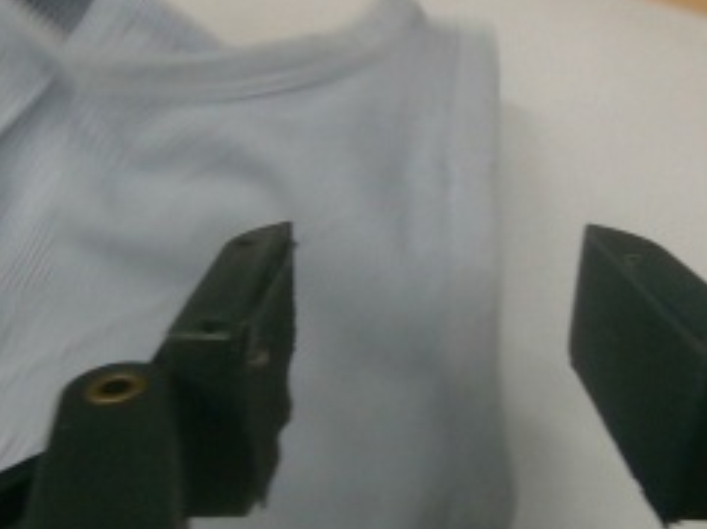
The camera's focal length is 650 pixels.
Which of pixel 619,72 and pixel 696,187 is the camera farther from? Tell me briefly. Pixel 619,72 is deeper.
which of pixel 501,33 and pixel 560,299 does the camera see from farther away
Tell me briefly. Pixel 501,33 is more distant.
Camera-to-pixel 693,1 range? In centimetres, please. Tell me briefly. Somewhere near 37.6 centimetres.
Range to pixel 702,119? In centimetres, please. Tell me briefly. Roughly 28.5 centimetres.
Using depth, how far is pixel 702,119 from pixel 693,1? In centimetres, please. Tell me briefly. 13.8 centimetres
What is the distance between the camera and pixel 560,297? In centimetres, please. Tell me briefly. 22.9 centimetres or so.
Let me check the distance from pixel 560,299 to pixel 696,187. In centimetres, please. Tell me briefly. About 8.8 centimetres.
